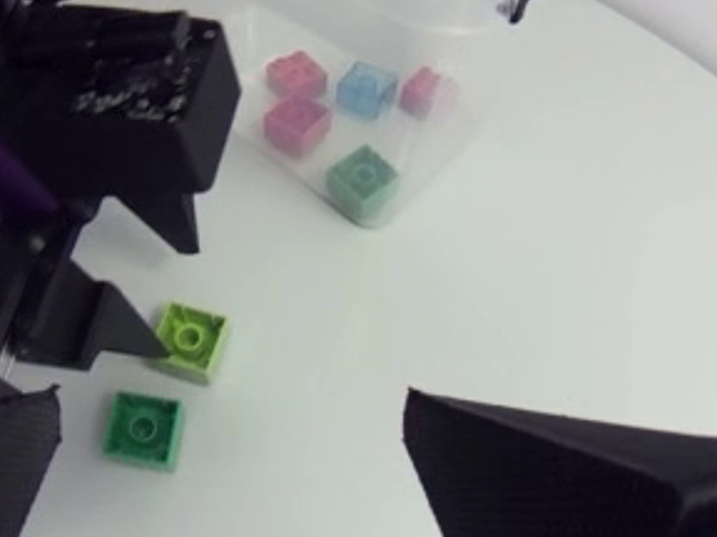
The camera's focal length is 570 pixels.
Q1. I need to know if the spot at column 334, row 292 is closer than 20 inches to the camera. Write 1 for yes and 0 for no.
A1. 1

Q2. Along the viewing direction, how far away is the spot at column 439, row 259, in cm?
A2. 33.4 centimeters.

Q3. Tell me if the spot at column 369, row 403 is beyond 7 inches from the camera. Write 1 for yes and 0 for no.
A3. 1

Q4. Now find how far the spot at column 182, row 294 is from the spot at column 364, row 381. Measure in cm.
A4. That's roughly 10.9 centimeters.

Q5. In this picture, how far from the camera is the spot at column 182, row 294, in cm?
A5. Its depth is about 29.8 centimeters.

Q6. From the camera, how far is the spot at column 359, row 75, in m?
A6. Maybe 0.244 meters.

